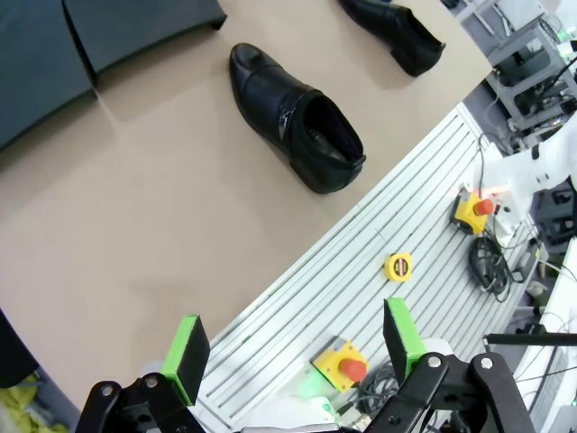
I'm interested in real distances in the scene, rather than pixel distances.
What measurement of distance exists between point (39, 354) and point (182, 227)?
0.902 feet

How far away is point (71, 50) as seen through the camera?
323mm

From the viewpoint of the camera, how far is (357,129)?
53.3cm

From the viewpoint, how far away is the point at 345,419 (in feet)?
1.804

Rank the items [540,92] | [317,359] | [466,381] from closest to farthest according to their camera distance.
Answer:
[466,381] < [317,359] < [540,92]

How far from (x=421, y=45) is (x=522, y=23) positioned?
11.459ft

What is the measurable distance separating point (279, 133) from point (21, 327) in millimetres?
448

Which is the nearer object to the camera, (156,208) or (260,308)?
(156,208)

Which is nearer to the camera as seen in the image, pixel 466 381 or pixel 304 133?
pixel 466 381

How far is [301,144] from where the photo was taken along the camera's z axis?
41.4 centimetres

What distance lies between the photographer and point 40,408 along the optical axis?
0.914 metres

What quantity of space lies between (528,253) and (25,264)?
118.4cm

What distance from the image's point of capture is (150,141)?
41.9cm

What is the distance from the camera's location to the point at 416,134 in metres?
0.579

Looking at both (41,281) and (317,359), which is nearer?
(41,281)

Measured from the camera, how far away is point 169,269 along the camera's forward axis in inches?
15.82

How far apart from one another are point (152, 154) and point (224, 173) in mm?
105

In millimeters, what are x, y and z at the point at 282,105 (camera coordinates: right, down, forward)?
(-10, -153, 415)

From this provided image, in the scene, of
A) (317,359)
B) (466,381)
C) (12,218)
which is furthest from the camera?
(317,359)

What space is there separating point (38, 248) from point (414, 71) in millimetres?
721

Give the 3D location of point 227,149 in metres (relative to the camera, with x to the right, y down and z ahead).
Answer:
(-0.089, -0.103, 0.454)

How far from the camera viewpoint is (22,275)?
12.97 inches

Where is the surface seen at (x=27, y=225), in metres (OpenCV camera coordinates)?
(-0.354, 0.005, 0.342)
